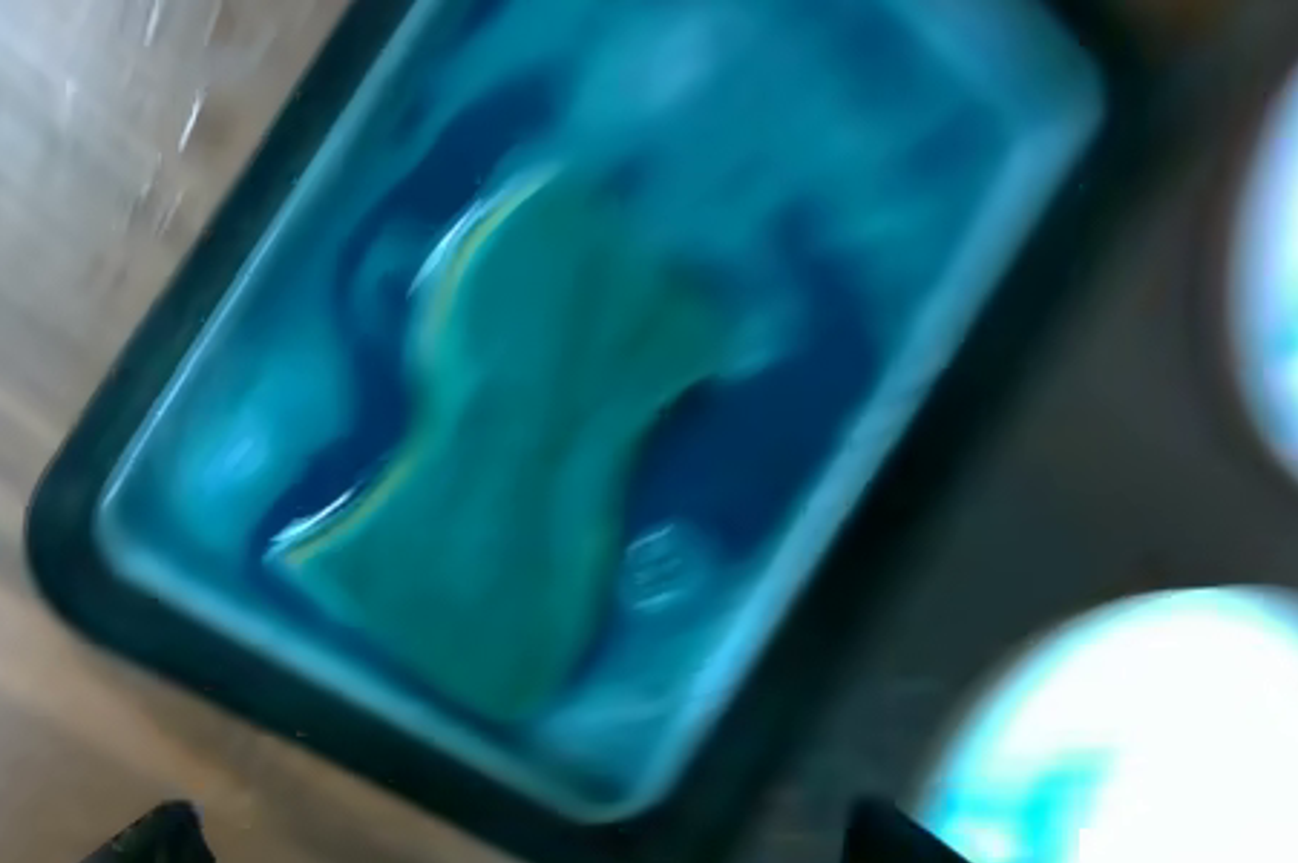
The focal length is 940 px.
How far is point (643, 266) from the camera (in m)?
0.248
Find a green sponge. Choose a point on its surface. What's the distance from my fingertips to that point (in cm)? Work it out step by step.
Where the fingertips would meet: at (519, 849), depth ≈ 9.5 cm
Green sponge: at (568, 332), depth ≈ 24.4 cm
Ahead = object depth - fingertip depth = 24.4 - 9.5 = 14.9 cm
Right of the fingertips ≈ 1.1 cm
Down from the fingertips ≈ -8.3 cm
Total distance = sqrt(ahead^2 + right^2 + down^2) = sqrt(14.9^2 + 1.1^2 + (-8.3)^2) = 17.1 cm
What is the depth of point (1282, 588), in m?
0.325
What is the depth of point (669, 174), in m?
0.247
